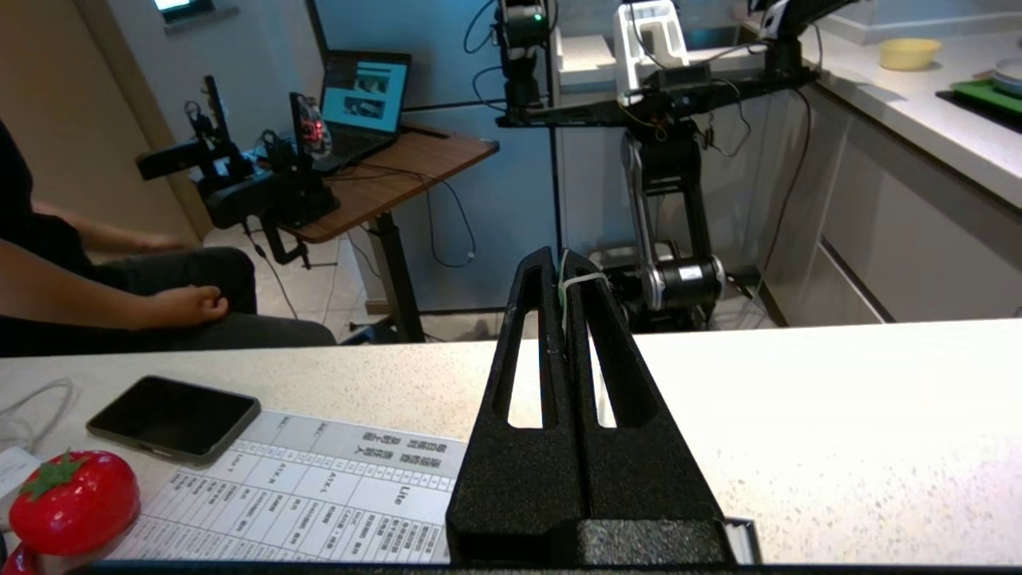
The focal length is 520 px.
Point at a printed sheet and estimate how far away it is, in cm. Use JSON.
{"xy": [311, 486], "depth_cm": 45.4}
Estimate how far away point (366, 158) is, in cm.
126.5
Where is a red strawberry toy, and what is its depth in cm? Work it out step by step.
Position in the image: (74, 498)
Opposite edges: (46, 463), (105, 545)
Size in pixels = √((105 − 46)² + (545 − 463)²) = 101 px
True size ≈ 8.2 cm
Depth = focal length × true size ÷ size in pixels = 520 × 8.2 ÷ 101 = 42.2 cm
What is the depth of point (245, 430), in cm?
51.0
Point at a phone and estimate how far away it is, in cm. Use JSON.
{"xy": [172, 418], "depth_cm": 52.1}
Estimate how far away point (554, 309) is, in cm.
10.9
